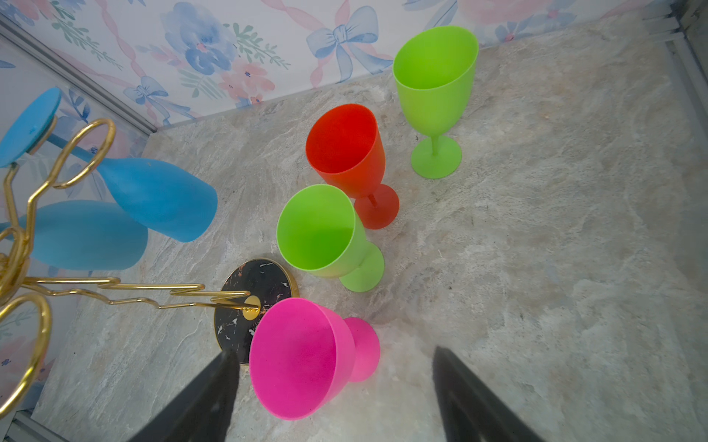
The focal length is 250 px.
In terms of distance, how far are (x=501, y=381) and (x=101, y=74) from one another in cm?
101.7

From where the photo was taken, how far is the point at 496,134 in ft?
1.24

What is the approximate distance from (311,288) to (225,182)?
0.33 meters

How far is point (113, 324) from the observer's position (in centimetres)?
53.6

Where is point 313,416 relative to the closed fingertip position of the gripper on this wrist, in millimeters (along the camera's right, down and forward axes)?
(-34, 194, 237)

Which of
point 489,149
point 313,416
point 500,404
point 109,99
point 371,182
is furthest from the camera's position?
point 109,99

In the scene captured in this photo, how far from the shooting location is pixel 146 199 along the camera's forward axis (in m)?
0.27

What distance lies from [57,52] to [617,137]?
1.11 meters

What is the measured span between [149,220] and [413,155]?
1.252 feet

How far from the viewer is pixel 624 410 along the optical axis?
238mm

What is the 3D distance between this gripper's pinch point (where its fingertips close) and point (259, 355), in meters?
0.16

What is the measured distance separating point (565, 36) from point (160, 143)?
3.133 feet

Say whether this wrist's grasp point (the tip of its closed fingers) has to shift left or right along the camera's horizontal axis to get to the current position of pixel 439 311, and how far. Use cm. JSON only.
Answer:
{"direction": "right", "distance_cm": 13.1}

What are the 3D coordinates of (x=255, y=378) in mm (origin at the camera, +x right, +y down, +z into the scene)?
(-69, 123, 208)

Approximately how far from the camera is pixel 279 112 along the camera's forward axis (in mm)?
585

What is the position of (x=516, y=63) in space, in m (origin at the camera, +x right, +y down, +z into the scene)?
(0.296, -0.244, 0.409)

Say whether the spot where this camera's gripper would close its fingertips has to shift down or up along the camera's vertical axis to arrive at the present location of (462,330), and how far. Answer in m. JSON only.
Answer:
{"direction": "down", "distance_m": 0.075}

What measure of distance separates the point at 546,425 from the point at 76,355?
0.84 metres

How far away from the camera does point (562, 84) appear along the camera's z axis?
14.54 inches

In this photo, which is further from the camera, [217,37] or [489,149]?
[217,37]

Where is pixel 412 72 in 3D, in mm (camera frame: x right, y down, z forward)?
(89, -165, 295)

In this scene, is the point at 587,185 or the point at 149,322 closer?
the point at 587,185

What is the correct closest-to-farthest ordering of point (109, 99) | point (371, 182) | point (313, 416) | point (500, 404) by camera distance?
point (500, 404) → point (371, 182) → point (313, 416) → point (109, 99)

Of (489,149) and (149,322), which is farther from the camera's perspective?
(149,322)

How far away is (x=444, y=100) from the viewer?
0.25 metres

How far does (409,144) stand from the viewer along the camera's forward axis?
16.85 inches

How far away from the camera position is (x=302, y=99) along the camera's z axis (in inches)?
22.55
